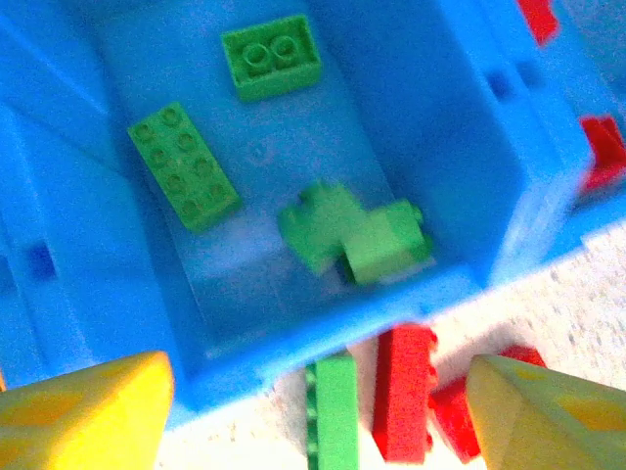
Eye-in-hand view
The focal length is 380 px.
Relative to the green brick located at (177, 156), the blue bin located at (437, 108) is, in the camera's directions, 12 cm right, 1 cm up and 6 cm back.
If the robot picked up the green brick located at (177, 156), it would carry it to the red lego located at (405, 374) by moving it to the right in the frame.
The way the red lego located at (405, 374) must go, vertically in the frame, to land at the green brick located at (177, 156) is up.
